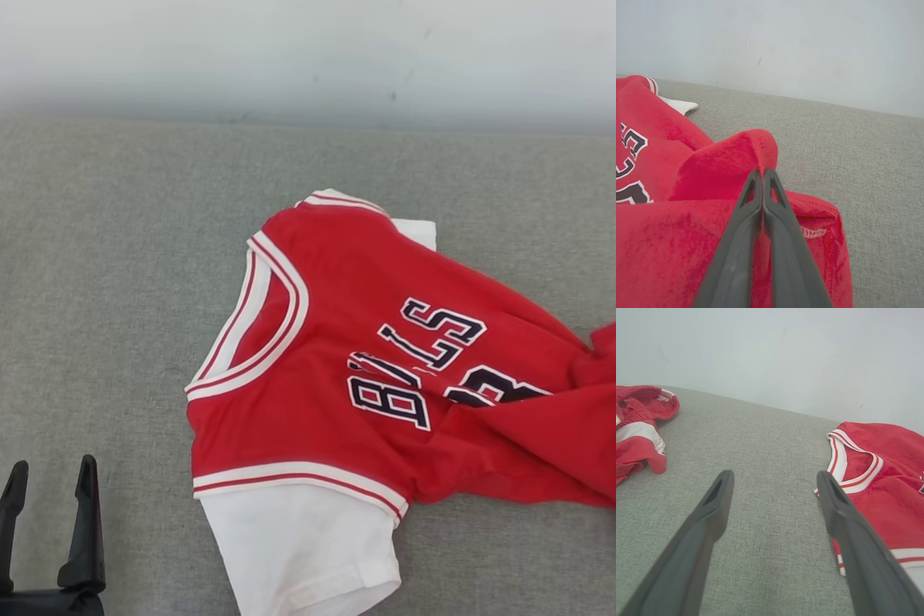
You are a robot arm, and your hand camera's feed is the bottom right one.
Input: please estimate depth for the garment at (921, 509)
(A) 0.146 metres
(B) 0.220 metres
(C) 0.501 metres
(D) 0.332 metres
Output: (B) 0.220 metres
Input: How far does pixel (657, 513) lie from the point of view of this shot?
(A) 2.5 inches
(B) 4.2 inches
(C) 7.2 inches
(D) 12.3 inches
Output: (C) 7.2 inches
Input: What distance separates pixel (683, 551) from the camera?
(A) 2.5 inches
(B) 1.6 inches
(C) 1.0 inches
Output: (A) 2.5 inches
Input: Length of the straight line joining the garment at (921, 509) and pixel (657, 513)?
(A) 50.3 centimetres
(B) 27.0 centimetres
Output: (B) 27.0 centimetres
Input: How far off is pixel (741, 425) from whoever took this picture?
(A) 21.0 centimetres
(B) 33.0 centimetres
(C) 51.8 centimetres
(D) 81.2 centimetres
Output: (B) 33.0 centimetres
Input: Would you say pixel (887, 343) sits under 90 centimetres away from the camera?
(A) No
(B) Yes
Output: (B) Yes
